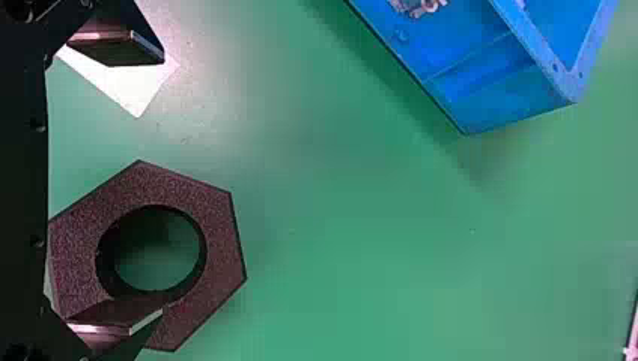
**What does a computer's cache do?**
A cache keeps recently or often used data close at hand so it can be reached faster.

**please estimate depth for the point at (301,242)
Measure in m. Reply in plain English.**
From the viewpoint of this photo, the point at (301,242) is 0.245 m away.

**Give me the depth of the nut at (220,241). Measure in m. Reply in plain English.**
From where the picture was taken, the nut at (220,241) is about 0.175 m away.

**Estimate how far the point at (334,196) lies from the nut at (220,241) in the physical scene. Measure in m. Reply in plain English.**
The estimated distance from the point at (334,196) to the nut at (220,241) is 0.111 m.

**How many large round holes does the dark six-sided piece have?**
It has one large round hole.

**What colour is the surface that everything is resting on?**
Green

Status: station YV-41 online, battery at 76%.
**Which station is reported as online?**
Station YV-41 is reported as online.

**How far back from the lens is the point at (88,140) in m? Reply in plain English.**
Relative to the camera, the point at (88,140) sits at a depth of 0.195 m.

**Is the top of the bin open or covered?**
The top of the bin is open.

